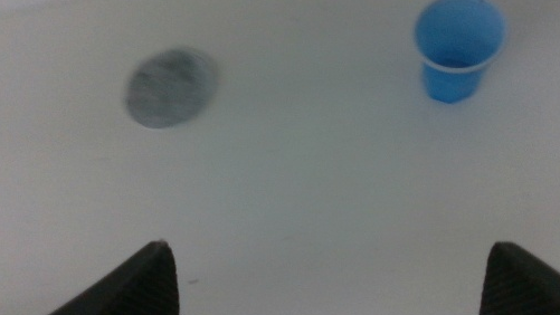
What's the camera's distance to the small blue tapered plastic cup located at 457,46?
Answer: 0.433 m
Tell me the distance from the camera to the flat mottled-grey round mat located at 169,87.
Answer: 0.526 m
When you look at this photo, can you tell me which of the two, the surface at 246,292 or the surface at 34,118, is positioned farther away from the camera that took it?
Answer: The surface at 34,118
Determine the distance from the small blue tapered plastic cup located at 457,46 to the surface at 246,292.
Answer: 0.277 m
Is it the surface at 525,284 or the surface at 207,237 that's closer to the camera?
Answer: The surface at 525,284
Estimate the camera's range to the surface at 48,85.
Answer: 0.565 m
